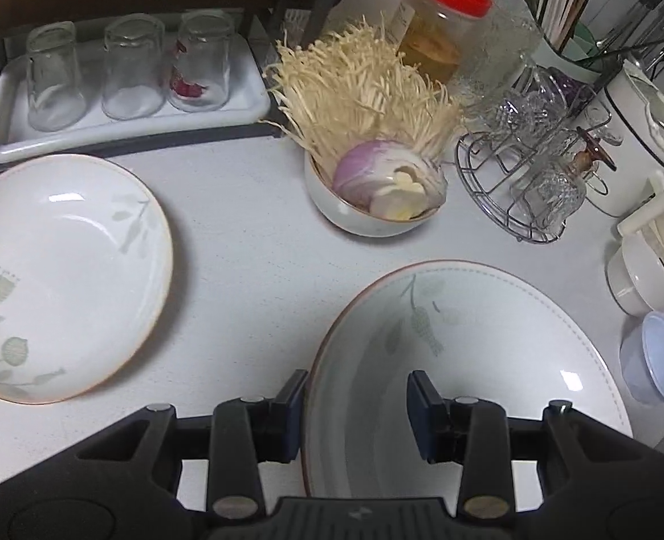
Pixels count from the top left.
Work out how far the spot at column 199, row 252 is from the camera's viewpoint. Roughly is fine.
Answer: 32 centimeters
The spot at column 249, row 264 is further than the spot at column 234, row 383 by how much? Roughly is fine.
Answer: 5 centimeters
Quick one: depth of the spot at column 580, row 220? Roughly is fine.
Answer: 52 centimeters
Give the 3D distance separating the spot at column 249, row 264 and the spot at column 580, row 220. Roughly is fine.
Answer: 46 centimeters
camera to the spot at column 51, row 438 distance pls
Roughly is fine.
Answer: 22 centimeters
Does the gap between the lens and the spot at column 640, row 334 exceed 80 centimeters?
Answer: Nope
